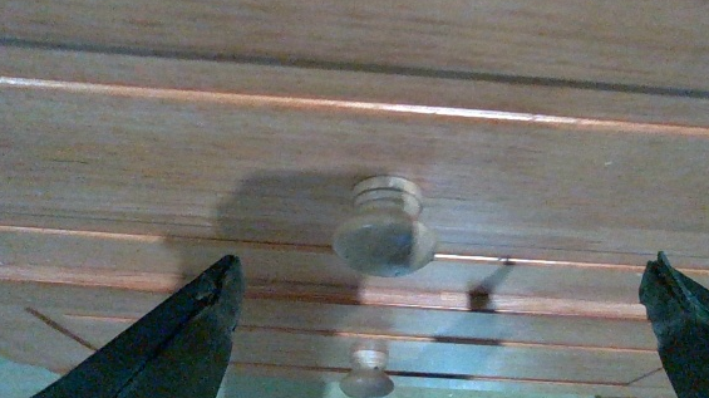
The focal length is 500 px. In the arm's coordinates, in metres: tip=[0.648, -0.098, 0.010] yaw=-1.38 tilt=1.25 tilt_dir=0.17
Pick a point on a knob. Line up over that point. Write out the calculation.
Knob: at (384, 232)
Going straight down, the gripper lands at: (439, 278)
Gap right in the picture ≈ -0.011 m
Gap up in the picture ≈ 0.004 m
Picture right, in the arm's axes = (cos(yaw), sin(yaw)) = (cos(-1.38), sin(-1.38)) = (0.190, -0.982)
Picture up, in the arm's axes = (-sin(yaw), cos(yaw)) = (0.982, 0.190)
Move = gap right × picture right + gap up × picture up = -0.011 × (0.190, -0.982) + 0.004 × (0.982, 0.190) = (0.002, 0.012) m
Target = tip + move = (0.648, -0.098) + (0.002, 0.012) = (0.650, -0.086) m
Distance to move = √(0.002² + 0.012²) = 0.012 m
Lined up before moving (within 0.02 m)? 0.012 < 0.02, so yes
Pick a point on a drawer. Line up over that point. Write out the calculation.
Drawer: at (597, 153)
Going straight down, the gripper lands at: (439, 278)
Gap right in the picture ≈ 0.026 m
Gap up in the picture ≈ 0.011 m
Picture right, in the arm's axes = (cos(yaw), sin(yaw)) = (cos(-1.38), sin(-1.38)) = (0.190, -0.982)
Picture up, in the arm's axes = (-sin(yaw), cos(yaw)) = (0.982, 0.190)
Move = gap right × picture right + gap up × picture up = 0.026 × (0.190, -0.982) + 0.011 × (0.982, 0.190) = (0.016, -0.023) m
Target = tip + move = (0.648, -0.098) + (0.016, -0.023) = (0.664, -0.121) m
Distance to move = √(0.016² + (-0.023)²) = 0.028 m
Lined up before moving (within 0.02 m)? 0.028 ≥ 0.02, so no
